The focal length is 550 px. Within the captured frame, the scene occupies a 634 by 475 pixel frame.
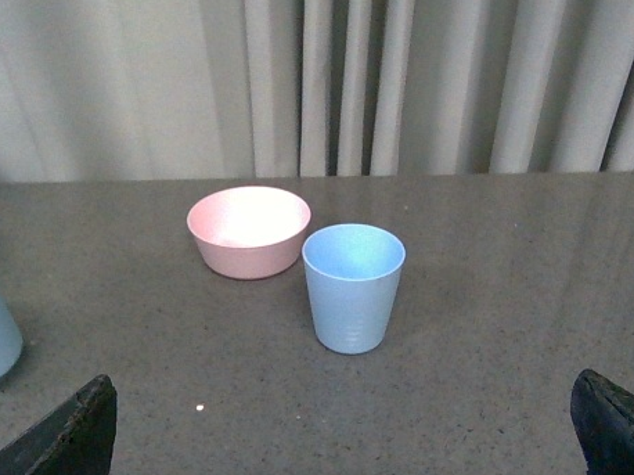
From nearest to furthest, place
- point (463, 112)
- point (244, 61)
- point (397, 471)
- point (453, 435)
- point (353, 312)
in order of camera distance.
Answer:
1. point (397, 471)
2. point (453, 435)
3. point (353, 312)
4. point (244, 61)
5. point (463, 112)

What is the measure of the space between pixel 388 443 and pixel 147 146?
510mm

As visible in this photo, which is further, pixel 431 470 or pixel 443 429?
pixel 443 429

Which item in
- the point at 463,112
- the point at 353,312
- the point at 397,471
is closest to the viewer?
the point at 397,471

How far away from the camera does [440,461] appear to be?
35.1 centimetres

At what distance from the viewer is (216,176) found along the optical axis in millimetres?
729

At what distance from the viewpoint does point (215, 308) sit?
488 mm

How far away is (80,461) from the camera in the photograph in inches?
3.20

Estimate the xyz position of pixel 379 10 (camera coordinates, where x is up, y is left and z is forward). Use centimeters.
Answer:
(25.4, -7.0, 63.1)

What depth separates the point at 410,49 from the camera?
2.121ft

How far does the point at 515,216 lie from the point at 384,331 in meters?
0.278

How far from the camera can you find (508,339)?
0.455 metres

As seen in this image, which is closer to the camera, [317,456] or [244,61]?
[317,456]

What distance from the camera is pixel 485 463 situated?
0.350 m

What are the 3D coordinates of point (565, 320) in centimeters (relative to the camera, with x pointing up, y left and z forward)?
(-7.2, -21.3, 47.7)

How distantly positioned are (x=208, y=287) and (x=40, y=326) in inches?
5.87

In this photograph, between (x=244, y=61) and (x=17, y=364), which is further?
(x=244, y=61)

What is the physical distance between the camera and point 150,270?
0.538 meters

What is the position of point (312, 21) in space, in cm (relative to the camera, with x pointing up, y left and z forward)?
(23.6, 0.6, 61.3)

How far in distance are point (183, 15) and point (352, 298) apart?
40.0 cm

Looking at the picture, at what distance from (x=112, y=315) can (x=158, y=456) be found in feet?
0.547

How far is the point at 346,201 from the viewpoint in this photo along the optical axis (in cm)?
67.0

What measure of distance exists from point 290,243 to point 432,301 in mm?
140
